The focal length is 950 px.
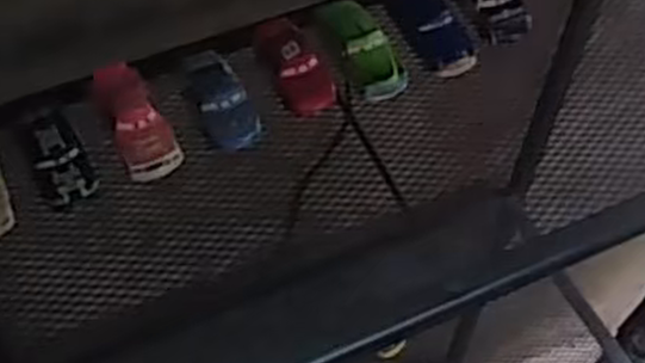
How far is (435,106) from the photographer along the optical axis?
36.73 inches

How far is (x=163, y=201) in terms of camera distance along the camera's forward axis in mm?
861

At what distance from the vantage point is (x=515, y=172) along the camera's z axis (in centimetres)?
103.4

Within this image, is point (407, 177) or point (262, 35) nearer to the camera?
point (262, 35)

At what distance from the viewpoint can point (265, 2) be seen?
71.0 cm

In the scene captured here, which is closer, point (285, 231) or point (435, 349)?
point (285, 231)

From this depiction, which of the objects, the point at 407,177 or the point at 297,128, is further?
the point at 407,177

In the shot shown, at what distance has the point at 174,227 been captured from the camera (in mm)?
889

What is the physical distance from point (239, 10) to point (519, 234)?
1.569 ft

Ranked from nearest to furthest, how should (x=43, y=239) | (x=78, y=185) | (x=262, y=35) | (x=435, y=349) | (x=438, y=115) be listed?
(x=78, y=185) < (x=262, y=35) < (x=43, y=239) < (x=438, y=115) < (x=435, y=349)

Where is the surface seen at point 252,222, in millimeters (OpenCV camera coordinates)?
(-69, 40, 922)

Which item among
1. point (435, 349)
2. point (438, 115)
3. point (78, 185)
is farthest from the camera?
point (435, 349)

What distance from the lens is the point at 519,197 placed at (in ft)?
3.42

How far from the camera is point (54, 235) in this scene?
815mm

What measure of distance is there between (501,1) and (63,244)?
0.43m

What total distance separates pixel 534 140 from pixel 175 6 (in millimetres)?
451

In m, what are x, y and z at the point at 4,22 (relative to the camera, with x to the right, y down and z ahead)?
(-0.210, -0.105, 0.619)

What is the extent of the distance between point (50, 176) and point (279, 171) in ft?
1.15

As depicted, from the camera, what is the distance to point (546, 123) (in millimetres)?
972

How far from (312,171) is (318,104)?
0.28 metres

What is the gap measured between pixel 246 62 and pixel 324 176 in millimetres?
285

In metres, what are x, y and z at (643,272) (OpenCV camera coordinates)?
(0.485, 0.138, 1.452)

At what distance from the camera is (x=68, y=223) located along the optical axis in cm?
81.2
